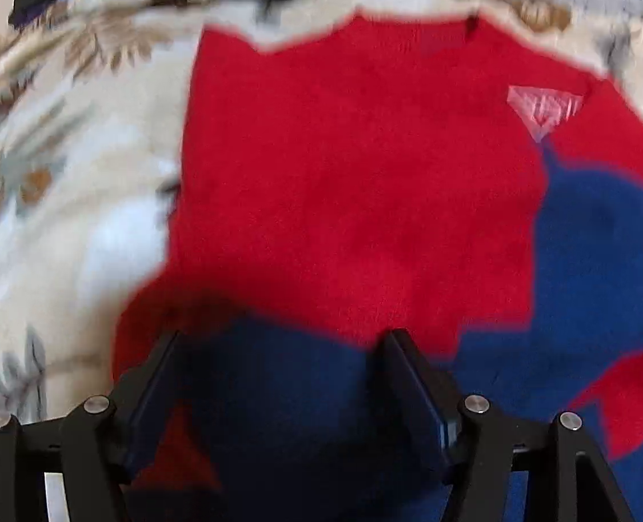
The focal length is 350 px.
From where the picture was taken, the surface at (578,224) is about 13.8 cm away.
Given the surface at (223,468) and the surface at (75,200), the farther one from the lens is the surface at (75,200).
The camera sees the surface at (412,480) at a depth of 9.1 cm.
The surface at (387,156) appears at a camera distance of 15.5 cm.
The scene depth at the surface at (300,187) is 14.5 cm.
From the surface at (396,272) to the surface at (223,468) it is 9.2 cm.
From the lens, the surface at (396,272) is about 13.0 cm away.
The surface at (412,480) lies at a distance from the surface at (75,200) of about 19.9 cm.
